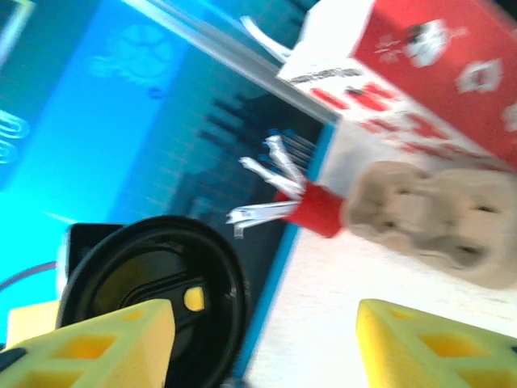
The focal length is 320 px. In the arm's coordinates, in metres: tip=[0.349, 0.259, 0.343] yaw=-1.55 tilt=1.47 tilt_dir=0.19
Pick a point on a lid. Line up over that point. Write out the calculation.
Lid: pixel (153, 291)
Where the gripper would land: right of the picture
Gap right in the picture ≈ -0.064 m
Gap up in the picture ≈ 0.039 m
Picture right, in the arm's axes = (cos(yaw), sin(yaw)) = (cos(-1.55), sin(-1.55)) = (0.021, -1.000)
Picture up, in the arm's axes = (-sin(yaw), cos(yaw)) = (1.000, 0.021)
Move = gap right * picture right + gap up * picture up = -0.064 * (0.021, -1.000) + 0.039 * (1.000, 0.021) = (0.038, 0.065) m
New position = tip + move = (0.349, 0.259) + (0.038, 0.065) = (0.387, 0.324) m
Length of the move = sqrt(0.038^2 + 0.065^2) = 0.075 m
Lined up before the move (within 0.02 m)? 0.075 >= 0.02, so no
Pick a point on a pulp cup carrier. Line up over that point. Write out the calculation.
Pulp cup carrier: pixel (436, 210)
Where the gripper would land: right of the picture
Gap right in the picture ≈ -0.017 m
Gap up in the picture ≈ 0.213 m
Picture right, in the arm's axes = (cos(yaw), sin(yaw)) = (cos(-1.55), sin(-1.55)) = (0.021, -1.000)
Picture up, in the arm's axes = (-sin(yaw), cos(yaw)) = (1.000, 0.021)
Move = gap right * picture right + gap up * picture up = -0.017 * (0.021, -1.000) + 0.213 * (1.000, 0.021) = (0.213, 0.021) m
New position = tip + move = (0.349, 0.259) + (0.213, 0.021) = (0.562, 0.280) m
Length of the move = sqrt(0.213^2 + 0.021^2) = 0.214 m
Lined up before the move (within 0.02 m)? 0.214 >= 0.02, so no
